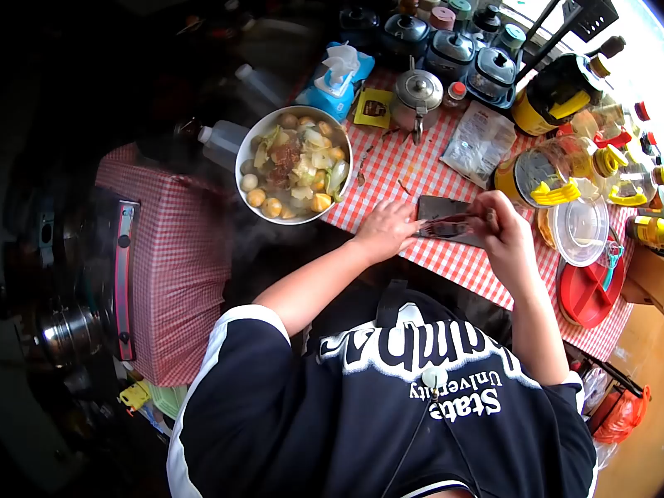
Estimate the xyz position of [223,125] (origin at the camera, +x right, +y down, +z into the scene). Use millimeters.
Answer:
(-295, -332, 587)

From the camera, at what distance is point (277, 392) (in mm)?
192

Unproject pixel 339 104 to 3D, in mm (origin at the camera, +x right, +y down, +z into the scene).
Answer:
(11, -267, 419)

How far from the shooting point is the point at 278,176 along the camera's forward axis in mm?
436

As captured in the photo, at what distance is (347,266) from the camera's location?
1.315 feet

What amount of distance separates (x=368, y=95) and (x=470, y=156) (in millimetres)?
244

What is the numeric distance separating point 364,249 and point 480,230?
196 millimetres

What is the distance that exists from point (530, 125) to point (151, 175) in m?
1.096

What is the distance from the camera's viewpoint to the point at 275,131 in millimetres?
441

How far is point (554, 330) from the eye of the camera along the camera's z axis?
21.7 centimetres

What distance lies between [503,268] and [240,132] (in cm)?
65.5

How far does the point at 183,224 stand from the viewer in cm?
83.8

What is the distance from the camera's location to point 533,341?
226 mm

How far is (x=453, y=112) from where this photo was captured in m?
0.432

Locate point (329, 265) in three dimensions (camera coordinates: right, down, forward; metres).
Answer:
(-0.005, 0.025, 0.390)

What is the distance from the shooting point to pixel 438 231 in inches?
12.57
